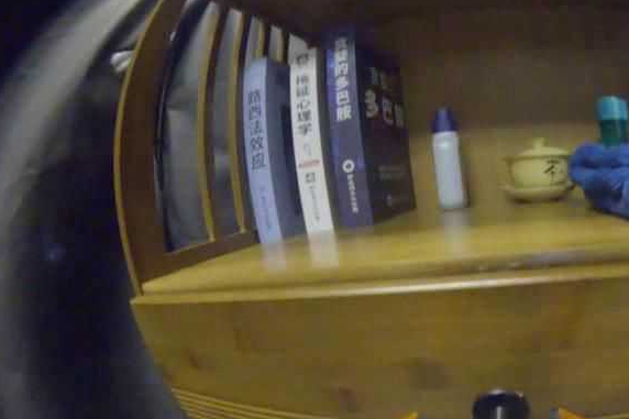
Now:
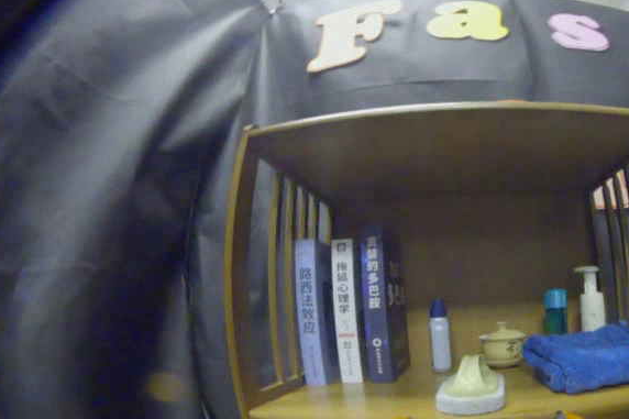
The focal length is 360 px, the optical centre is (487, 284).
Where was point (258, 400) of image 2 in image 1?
[171, 265]
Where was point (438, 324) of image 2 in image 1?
[443, 141]
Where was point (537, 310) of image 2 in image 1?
[586, 129]
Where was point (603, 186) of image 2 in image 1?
out of view
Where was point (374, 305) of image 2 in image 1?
[343, 115]
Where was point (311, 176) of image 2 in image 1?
out of view
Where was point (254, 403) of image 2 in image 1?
[158, 270]
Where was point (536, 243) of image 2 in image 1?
[581, 53]
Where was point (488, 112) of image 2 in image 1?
out of view
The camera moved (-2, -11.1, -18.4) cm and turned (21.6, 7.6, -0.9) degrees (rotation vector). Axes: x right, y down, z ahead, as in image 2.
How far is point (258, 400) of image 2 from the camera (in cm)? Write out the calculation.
In image 1: (171, 265)
Lens distortion: too large to triangulate
Depth: about 35.5 cm
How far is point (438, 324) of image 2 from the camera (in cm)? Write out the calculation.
In image 1: (443, 141)
Lens distortion: too large to triangulate
Depth: about 60.1 cm
